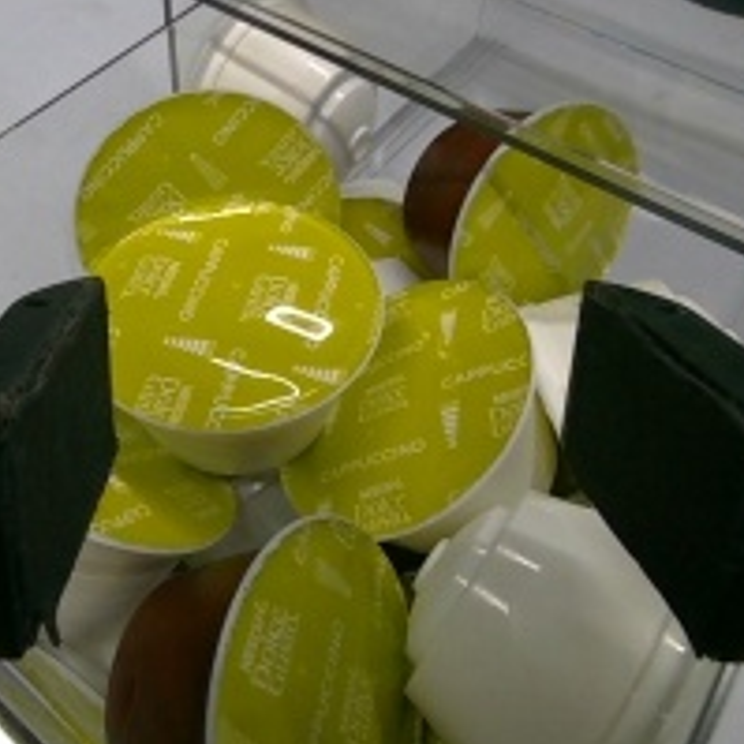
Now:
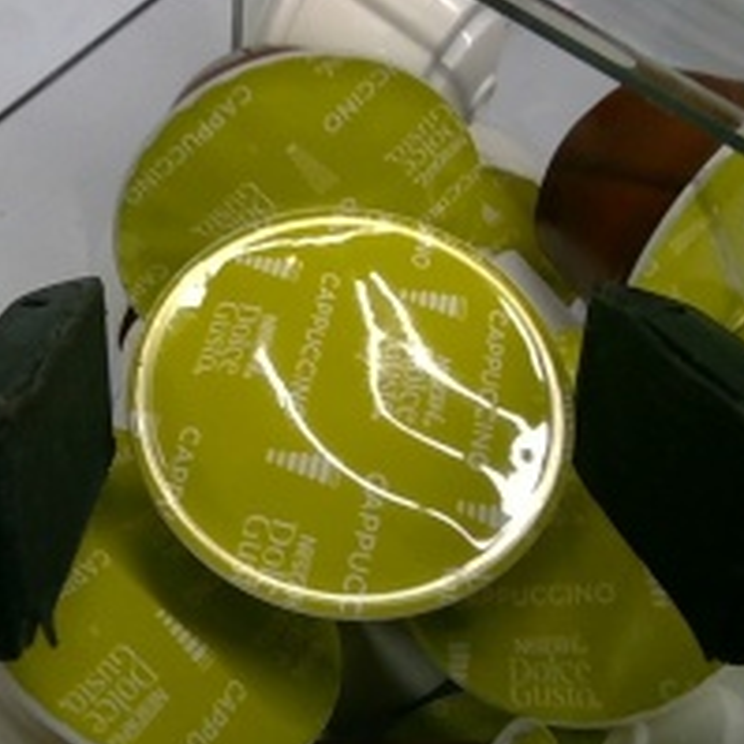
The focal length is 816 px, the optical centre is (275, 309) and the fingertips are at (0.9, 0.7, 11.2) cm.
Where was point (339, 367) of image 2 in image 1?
[220, 291]
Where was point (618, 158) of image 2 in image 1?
[444, 169]
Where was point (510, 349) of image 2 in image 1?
[343, 277]
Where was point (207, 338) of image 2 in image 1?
[132, 276]
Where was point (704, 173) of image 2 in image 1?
[490, 165]
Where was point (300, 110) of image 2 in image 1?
[197, 129]
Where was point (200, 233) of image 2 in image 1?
[133, 220]
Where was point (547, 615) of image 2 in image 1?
[381, 469]
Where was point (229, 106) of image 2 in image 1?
[148, 128]
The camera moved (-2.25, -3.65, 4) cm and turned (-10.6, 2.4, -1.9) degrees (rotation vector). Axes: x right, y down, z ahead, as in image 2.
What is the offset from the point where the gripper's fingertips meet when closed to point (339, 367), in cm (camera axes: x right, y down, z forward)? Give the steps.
In image 1: (220, 291)
Lens distortion: small
Without the rotation = (220, 291) rotated by (10.6, -2.4, 1.9) degrees = (187, 135)
Shift in y = 135 − 367 = -232 px
Pixels from centre = 135 − 309 = -174 px
Depth = (focal length × move down − pixels from centre × move ahead) / shift = (816 × (-3.65) − (-174) × 4) / (-232) = (-2978.4 − (-696)) / (-232) = -2282.4 / (-232) = 9.8 cm
Right of the camera = (x − centre x) × depth / focal length = (339 − 275) × 9.8 / 816 = 0.8 cm
Down from the camera = (y − centre y) × depth / focal length = (367 − 309) × 9.8 / 816 = 0.7 cm
Offset = (right, down, depth) − fingertips = (0.8, 0.7, 9.8) − (0.9, 0.7, 11.2) = (-0.1, 0.0, -1.4) cm
Between the fingers? yes
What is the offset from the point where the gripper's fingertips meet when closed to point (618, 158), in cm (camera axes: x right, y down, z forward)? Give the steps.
In image 1: (444, 169)
Lens distortion: small
Without the rotation = (444, 169) rotated by (10.6, -2.4, 1.9) degrees = (423, 14)
Shift in x = 423 − 618 = -195 px
Pixels from centre = 423 − 275 = 148 px
Depth = (focal length × move right − pixels from centre × move ahead) / shift = (816 × (-2.25) − 148 × 4) / (-195) = (-1836 − 592) / (-195) = -2428 / (-195) = 12.5 cm
Right of the camera = (x − centre x) × depth / focal length = (618 − 275) × 12.5 / 816 = 5.3 cm
Down from the camera = (y − centre y) × depth / focal length = (158 − 309) × 12.5 / 816 = -2.3 cm
Offset = (right, down, depth) − fingertips = (5.3, -2.3, 12.5) − (0.9, 0.7, 11.2) = (4.4, -3.0, 1.3) cm
Between the fingers? no
